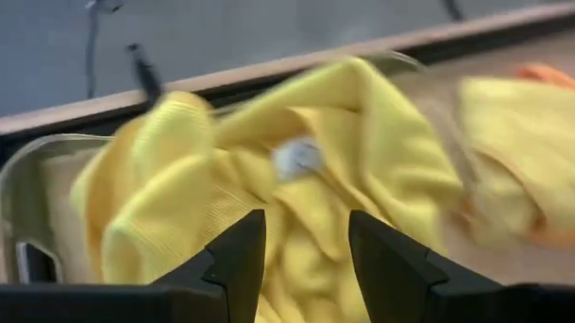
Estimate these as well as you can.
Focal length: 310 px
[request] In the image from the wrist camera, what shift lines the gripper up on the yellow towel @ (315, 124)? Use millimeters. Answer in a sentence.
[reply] Shift 12 mm right and 14 mm up.
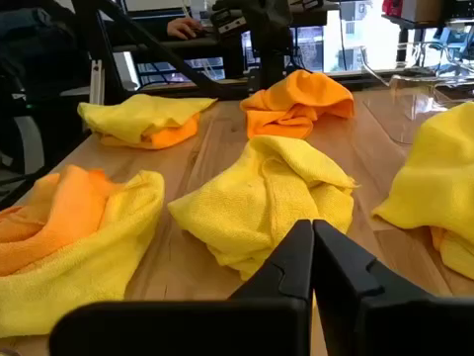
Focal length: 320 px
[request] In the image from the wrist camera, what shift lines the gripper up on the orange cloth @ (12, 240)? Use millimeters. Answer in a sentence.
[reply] Shift 232 mm left and 81 mm down.
